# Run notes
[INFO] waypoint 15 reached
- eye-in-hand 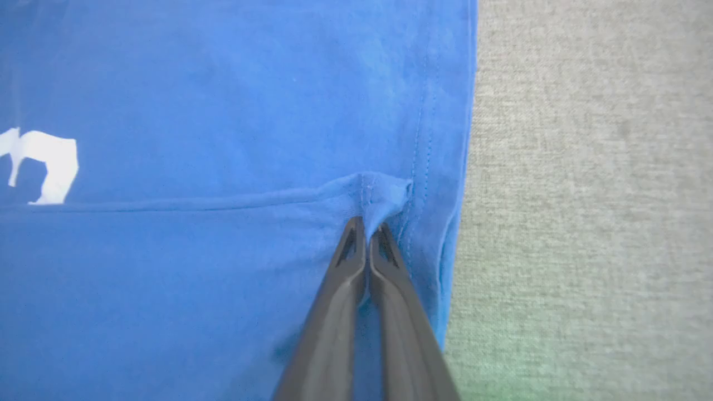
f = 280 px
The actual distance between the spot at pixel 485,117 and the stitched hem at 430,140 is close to 22 mm.
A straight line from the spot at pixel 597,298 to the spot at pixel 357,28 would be 132 mm long.
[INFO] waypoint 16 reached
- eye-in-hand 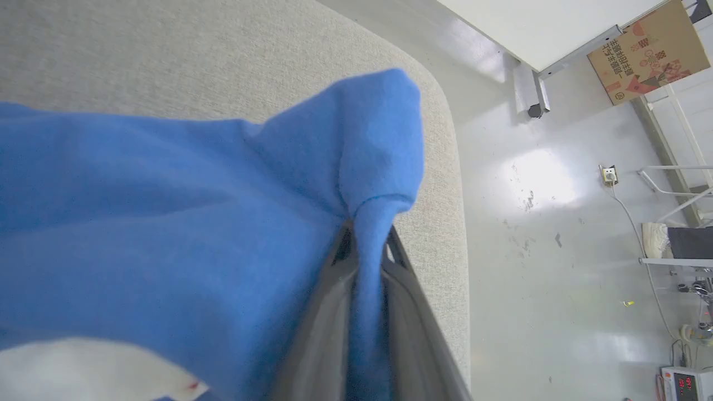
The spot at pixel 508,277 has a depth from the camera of 852 mm.
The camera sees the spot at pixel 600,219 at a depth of 1264 mm.
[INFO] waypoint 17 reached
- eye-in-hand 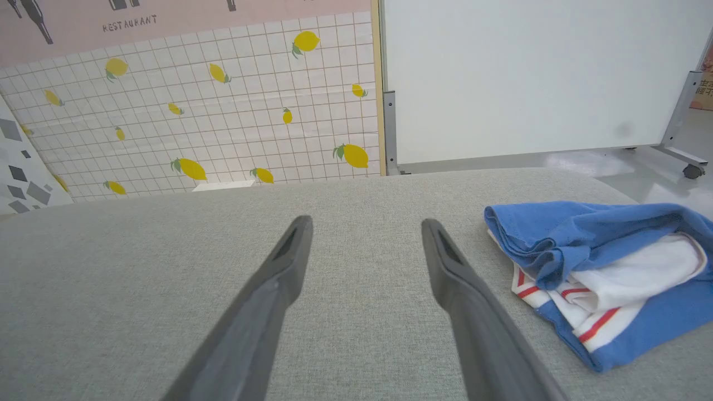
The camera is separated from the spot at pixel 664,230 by 225 mm.
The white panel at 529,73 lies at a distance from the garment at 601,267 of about 997 mm.
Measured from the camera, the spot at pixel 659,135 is 1072 mm away.
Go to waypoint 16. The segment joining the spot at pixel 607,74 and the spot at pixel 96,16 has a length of 2534 mm.
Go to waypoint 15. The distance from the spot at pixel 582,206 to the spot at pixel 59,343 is 205 mm.
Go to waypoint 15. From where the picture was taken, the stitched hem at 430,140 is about 99 mm away.
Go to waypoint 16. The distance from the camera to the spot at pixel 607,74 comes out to 1753 mm.
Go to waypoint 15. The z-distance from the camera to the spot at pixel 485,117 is 100 mm.
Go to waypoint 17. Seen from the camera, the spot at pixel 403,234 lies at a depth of 296 mm.
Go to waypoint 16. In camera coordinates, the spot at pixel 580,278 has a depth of 1052 mm.
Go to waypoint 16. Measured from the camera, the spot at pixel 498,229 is 887 mm away.
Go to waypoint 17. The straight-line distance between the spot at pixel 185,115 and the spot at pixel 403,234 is 883 mm.
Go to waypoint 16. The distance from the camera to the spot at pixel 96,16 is 148 mm.
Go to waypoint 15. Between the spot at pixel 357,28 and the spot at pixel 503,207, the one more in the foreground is the spot at pixel 503,207.
